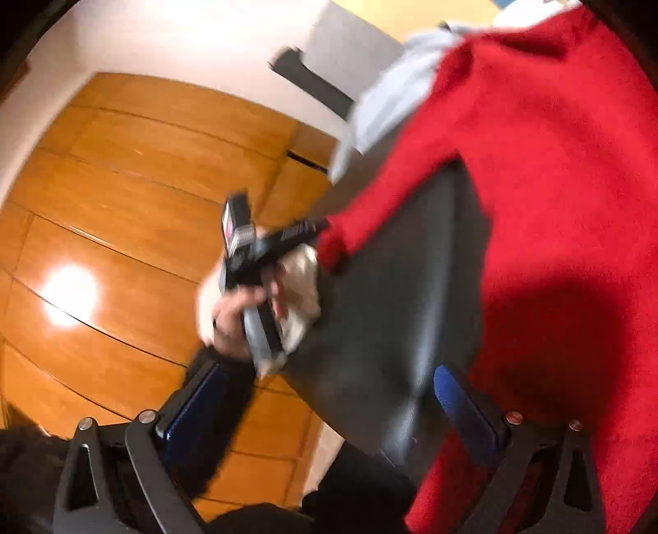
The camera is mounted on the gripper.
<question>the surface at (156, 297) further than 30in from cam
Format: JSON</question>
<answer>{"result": true}</answer>
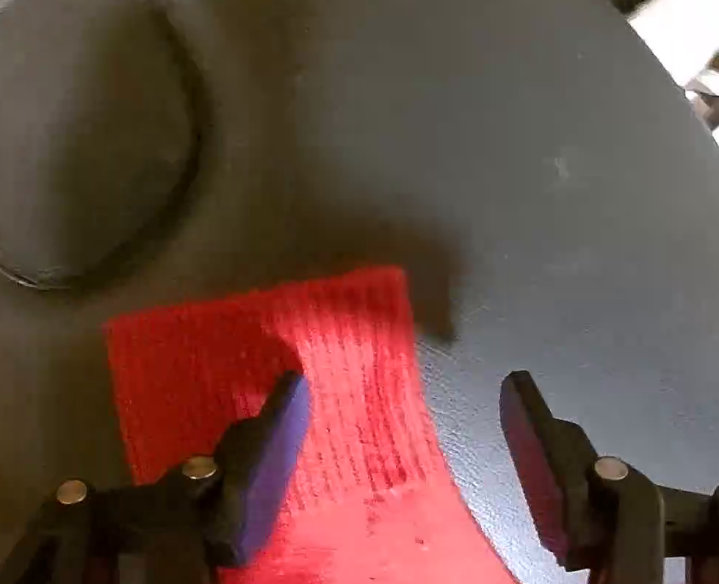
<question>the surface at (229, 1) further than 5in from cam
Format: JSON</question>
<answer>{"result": true}</answer>
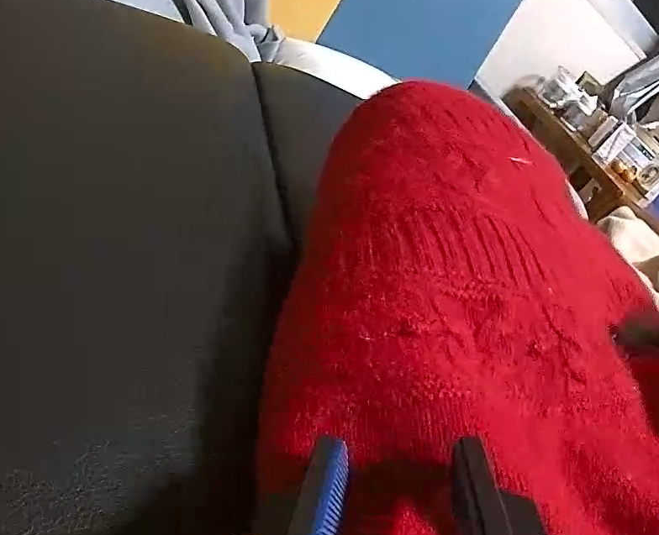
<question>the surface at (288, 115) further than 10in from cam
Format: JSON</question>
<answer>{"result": true}</answer>
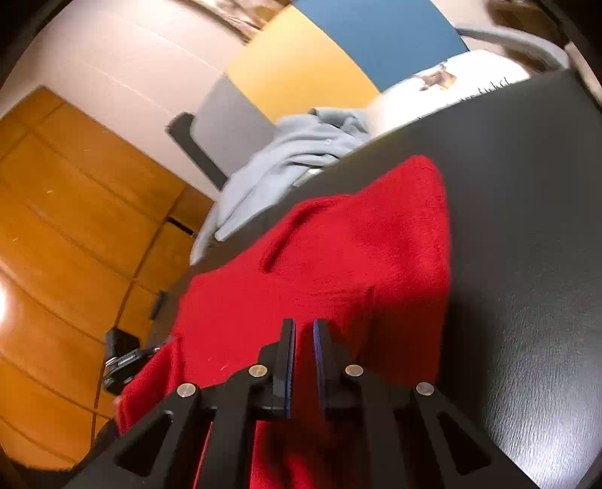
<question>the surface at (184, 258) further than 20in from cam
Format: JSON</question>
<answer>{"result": true}</answer>
